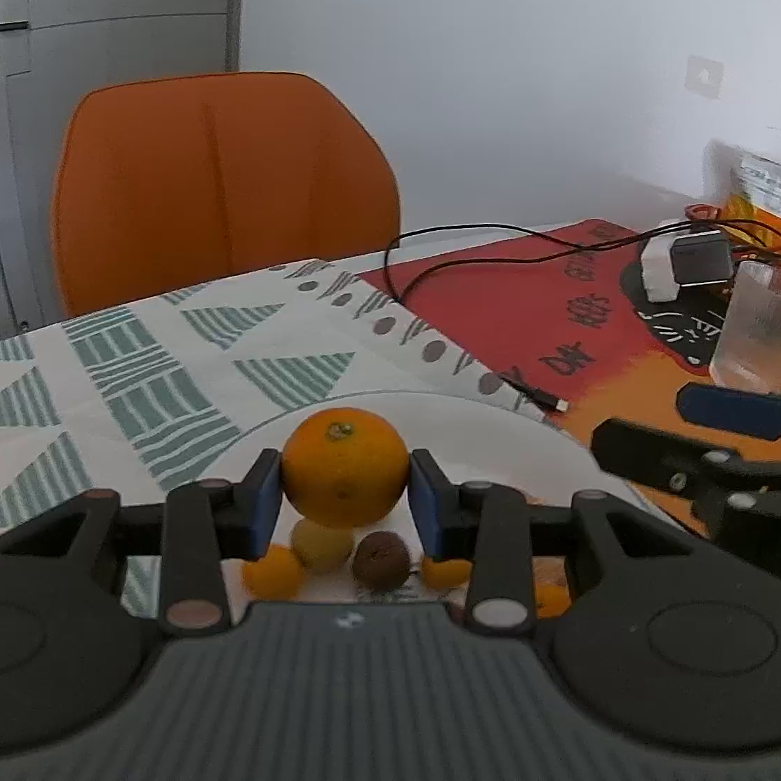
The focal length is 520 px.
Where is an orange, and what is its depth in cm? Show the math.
Position in the image: (343, 459)
Endpoints: (345, 408), (345, 528)
Size in pixels = 528 - 408 = 120 px
True size ~ 3.3 cm
Distance = focal length * true size / size in pixels = 520 * 3.3 / 120 = 14.3 cm
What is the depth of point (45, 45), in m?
1.070
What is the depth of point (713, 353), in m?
0.398
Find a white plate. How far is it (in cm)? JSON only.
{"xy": [476, 440], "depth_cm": 24.6}
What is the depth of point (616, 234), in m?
0.641
